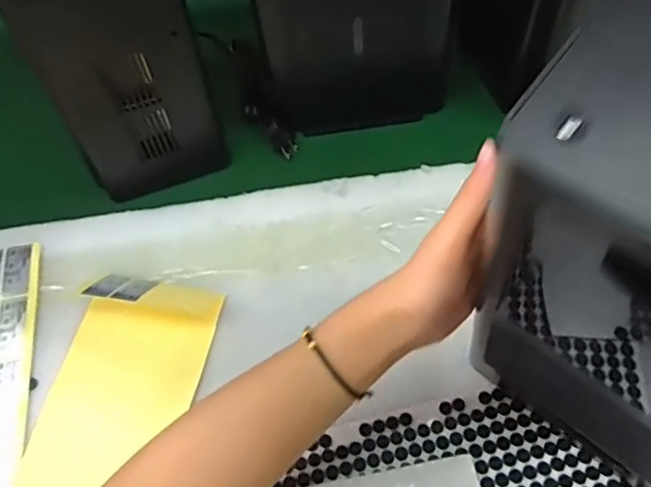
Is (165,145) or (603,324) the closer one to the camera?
(603,324)

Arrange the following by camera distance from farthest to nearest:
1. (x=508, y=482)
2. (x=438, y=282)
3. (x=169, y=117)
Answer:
1. (x=169, y=117)
2. (x=508, y=482)
3. (x=438, y=282)

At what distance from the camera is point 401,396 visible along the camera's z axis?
494 mm

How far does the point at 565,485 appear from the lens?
45.9 centimetres

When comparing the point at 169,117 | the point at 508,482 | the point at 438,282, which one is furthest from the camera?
the point at 169,117

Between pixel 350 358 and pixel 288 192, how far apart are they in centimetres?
28.0

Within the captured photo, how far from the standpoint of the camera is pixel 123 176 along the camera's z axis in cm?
59.8

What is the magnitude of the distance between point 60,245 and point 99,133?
0.119m

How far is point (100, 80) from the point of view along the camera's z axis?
48.6 cm

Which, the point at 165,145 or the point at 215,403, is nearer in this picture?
the point at 215,403

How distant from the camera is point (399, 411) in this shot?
0.489 meters

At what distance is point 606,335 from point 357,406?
0.660 feet

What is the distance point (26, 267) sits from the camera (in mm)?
566

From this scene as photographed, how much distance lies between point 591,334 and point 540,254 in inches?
2.80

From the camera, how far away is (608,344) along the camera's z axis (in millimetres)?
473

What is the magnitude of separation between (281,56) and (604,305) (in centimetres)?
35.8

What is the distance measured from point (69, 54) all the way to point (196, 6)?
0.284 m

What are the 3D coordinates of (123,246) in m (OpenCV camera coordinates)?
(-0.194, -0.001, 0.570)

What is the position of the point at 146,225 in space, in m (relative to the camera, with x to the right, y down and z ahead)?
(-0.175, -0.020, 0.580)

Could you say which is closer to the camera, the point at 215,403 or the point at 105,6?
the point at 215,403

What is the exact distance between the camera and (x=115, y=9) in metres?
0.428

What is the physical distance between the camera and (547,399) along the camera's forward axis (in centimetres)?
48.7

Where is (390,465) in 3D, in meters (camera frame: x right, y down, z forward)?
(0.048, 0.164, 0.473)
